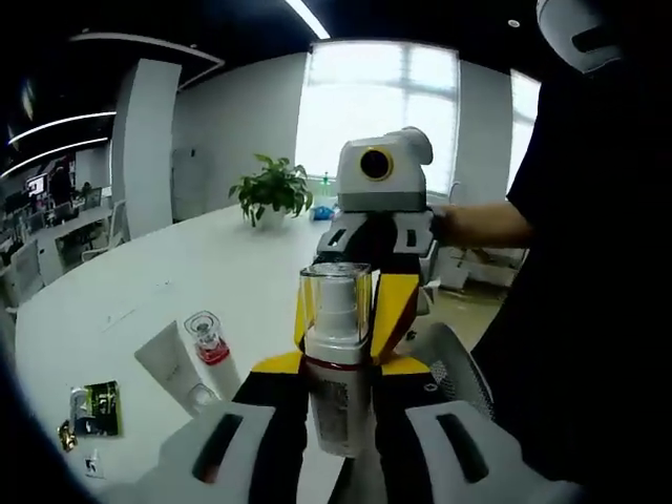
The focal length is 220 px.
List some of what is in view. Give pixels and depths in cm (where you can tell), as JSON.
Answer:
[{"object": "small red-based bottle", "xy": [208, 341], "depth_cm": 19.9}, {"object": "potted plant", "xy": [273, 191], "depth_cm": 92.5}, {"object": "white table", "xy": [210, 264], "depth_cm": 65.5}, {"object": "spray bottle", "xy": [336, 378], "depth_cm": 8.8}, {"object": "green sachet", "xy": [97, 403]}, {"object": "white tube", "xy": [169, 362], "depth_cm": 14.6}]

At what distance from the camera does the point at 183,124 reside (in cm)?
252.6

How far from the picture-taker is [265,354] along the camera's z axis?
0.366 m

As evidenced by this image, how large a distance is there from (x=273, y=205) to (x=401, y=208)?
2.824 feet

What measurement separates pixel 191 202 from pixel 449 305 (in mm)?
3801

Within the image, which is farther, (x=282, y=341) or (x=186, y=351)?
(x=282, y=341)

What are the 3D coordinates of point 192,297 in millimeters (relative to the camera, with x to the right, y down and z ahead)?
(-383, 118, 478)

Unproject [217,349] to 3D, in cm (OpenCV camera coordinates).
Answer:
(-13.9, 11.1, 20.9)

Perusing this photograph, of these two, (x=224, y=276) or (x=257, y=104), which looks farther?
(x=257, y=104)

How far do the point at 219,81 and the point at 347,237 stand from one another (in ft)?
12.112

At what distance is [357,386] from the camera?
3.49 inches

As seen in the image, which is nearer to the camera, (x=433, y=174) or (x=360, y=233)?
(x=360, y=233)

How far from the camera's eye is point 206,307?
45.7cm

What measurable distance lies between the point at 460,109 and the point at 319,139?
160.4cm

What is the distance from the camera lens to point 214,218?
1149 mm

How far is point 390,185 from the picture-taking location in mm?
167

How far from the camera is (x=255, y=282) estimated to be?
0.590m

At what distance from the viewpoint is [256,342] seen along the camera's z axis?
38.8cm
